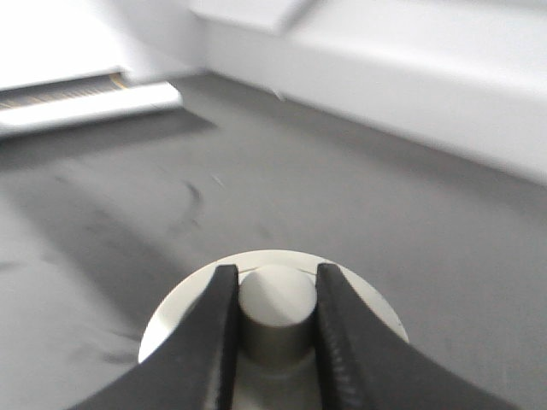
### How far is the spot at pixel (427,39) from me, looking through this camera?
70.2 centimeters

### How far is the spot at pixel (451,177) from me, looking through this camera?
64.1 centimeters

### How far is the spot at pixel (279,184) from me, looking through this camera?
57.7 centimeters

### How far is the spot at pixel (205,138) from me, looking through this camera?
69.8 centimeters

